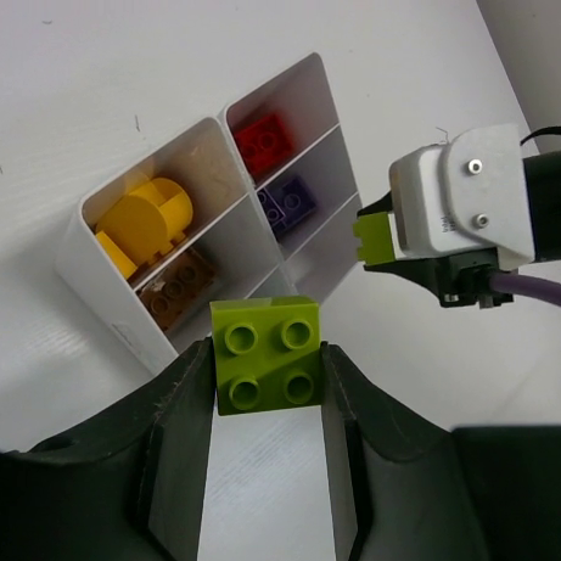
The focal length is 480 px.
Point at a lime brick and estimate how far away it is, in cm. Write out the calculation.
Location: (267, 337)
Edge pixels: (264, 299), (271, 409)
Size in pixels = sqrt((271 - 264)^2 + (409 - 299)^2) = 110 px
Real size ≈ 3.3 cm
Distance = focal length * real size / size in pixels = 480 * 3.3 / 110 = 14.4 cm
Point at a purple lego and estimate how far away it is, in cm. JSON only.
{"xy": [289, 201], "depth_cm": 40.3}
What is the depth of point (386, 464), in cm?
5.0
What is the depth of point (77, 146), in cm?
34.7
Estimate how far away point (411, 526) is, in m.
0.051
